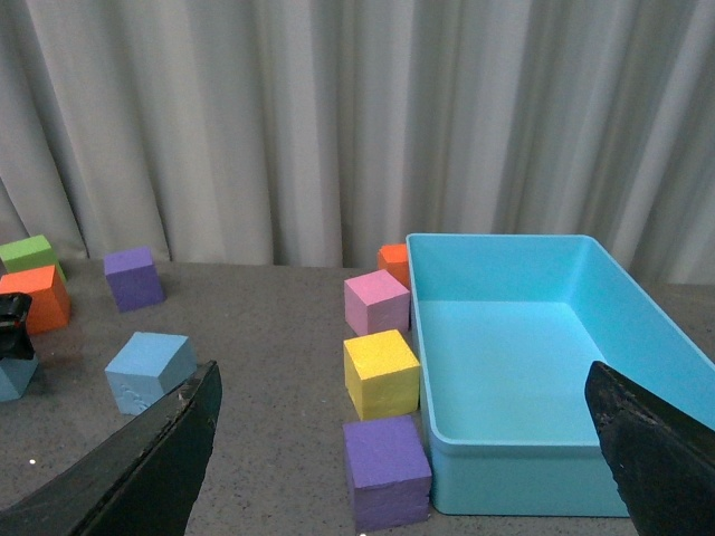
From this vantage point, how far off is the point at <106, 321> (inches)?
About 23.1 inches.
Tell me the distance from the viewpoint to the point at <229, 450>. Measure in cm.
About 41.1 centimeters.
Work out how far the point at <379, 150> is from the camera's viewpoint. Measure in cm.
About 64.9 centimeters.
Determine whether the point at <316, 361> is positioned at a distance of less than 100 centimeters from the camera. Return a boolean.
True
